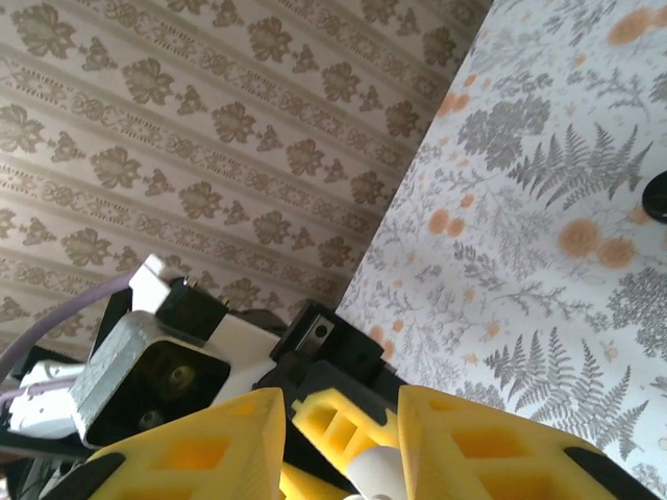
How far into the scene is pixel (253,463), counting from the camera? Roughly is fine.
63 millimetres.
does the camera sit more than 1000 millimetres from pixel (35,198)
True or false?
False.
pixel (472,292) further from lens than pixel (399,197)
True or false?
False.
How far from pixel (628,309) is pixel (399,197)? Roughly is fine.
416 millimetres.
Using depth, how far is pixel (35,198) from pixel (71,291)? Roughly is fine.
160 millimetres.
